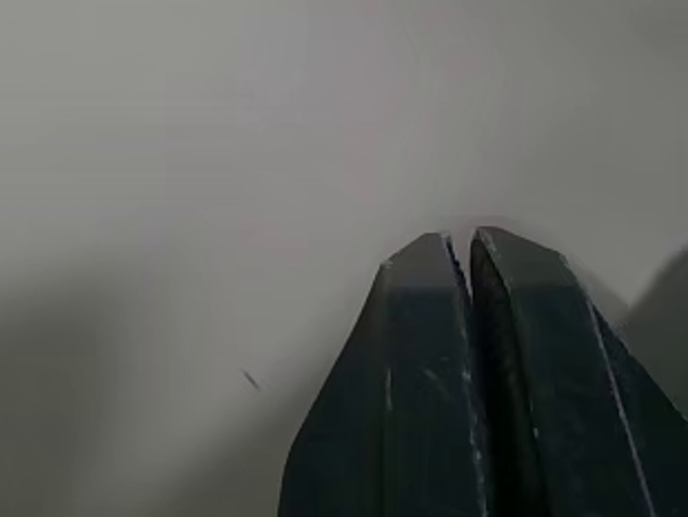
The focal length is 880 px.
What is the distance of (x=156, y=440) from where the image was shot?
0.406 ft

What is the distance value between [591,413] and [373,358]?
1.8cm

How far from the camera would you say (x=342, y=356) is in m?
0.07

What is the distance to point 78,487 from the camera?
11.8 cm

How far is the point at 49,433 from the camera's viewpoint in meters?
0.12

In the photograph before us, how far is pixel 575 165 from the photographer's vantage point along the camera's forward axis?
17.5 centimetres

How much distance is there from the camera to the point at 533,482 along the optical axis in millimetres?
62

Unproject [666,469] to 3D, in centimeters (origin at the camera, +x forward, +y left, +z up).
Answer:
(6.3, -2.3, -1.5)

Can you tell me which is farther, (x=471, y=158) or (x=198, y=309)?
(x=471, y=158)

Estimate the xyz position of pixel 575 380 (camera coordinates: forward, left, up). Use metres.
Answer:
(0.068, -0.018, -0.009)

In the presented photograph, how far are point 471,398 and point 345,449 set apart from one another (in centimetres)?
1.1

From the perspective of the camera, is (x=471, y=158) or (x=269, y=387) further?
(x=471, y=158)

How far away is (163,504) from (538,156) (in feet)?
0.32

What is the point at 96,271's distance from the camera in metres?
0.13

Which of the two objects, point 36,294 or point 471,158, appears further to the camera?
point 471,158

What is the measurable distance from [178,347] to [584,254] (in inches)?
3.10

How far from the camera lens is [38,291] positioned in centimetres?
12.7

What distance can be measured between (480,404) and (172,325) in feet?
0.24

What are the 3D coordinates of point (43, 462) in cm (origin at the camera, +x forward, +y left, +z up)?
(11.8, 3.9, -2.6)

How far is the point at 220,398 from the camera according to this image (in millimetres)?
129
